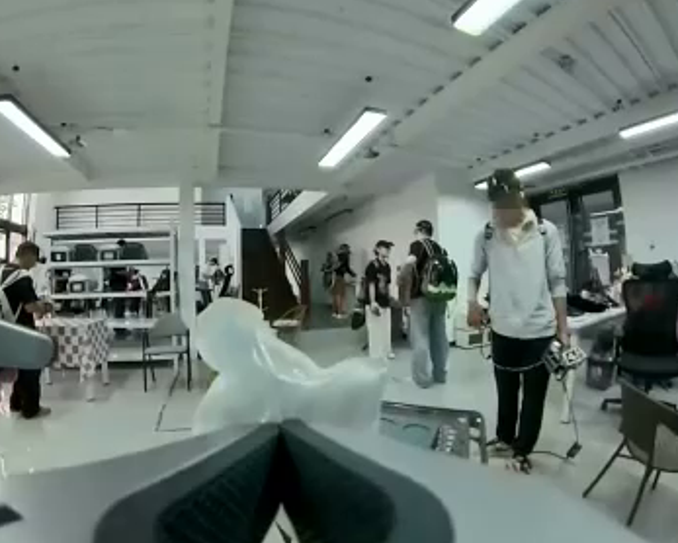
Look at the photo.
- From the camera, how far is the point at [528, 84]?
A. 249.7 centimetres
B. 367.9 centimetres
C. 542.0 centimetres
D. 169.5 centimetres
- A
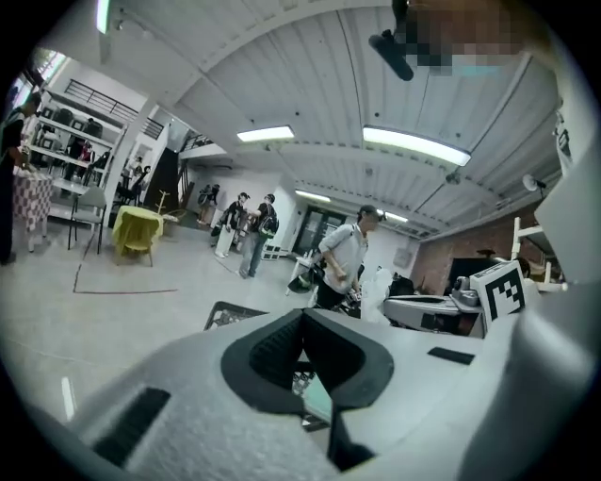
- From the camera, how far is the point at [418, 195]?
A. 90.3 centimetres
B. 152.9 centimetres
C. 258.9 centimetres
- C
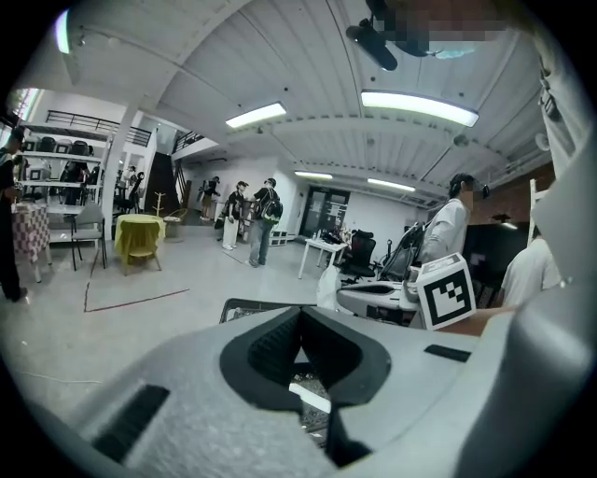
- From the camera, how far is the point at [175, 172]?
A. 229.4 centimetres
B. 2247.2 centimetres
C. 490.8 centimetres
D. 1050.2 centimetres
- C
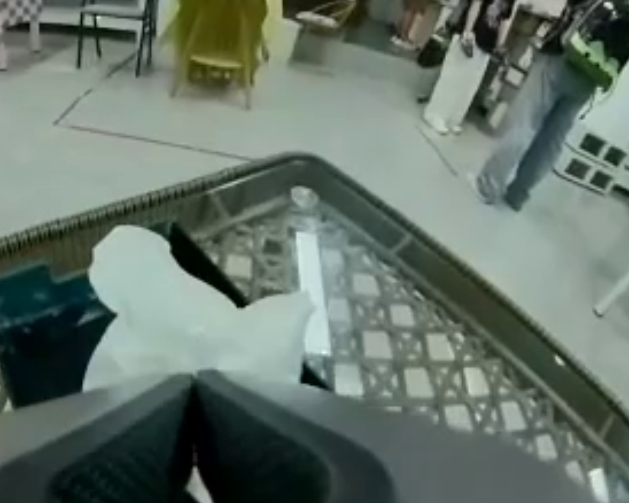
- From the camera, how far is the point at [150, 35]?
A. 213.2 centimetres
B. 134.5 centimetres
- A
